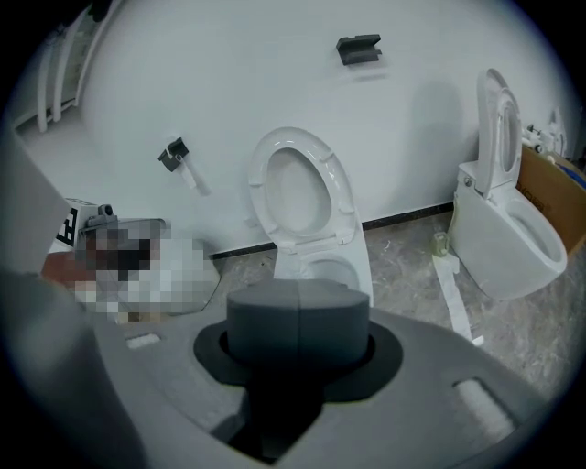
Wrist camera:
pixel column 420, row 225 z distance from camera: 82.1cm
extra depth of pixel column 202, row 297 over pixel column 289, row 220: 49.0cm
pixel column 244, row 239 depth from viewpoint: 123.5cm
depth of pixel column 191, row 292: 95.9cm
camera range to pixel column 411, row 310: 53.2cm
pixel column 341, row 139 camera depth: 60.5cm
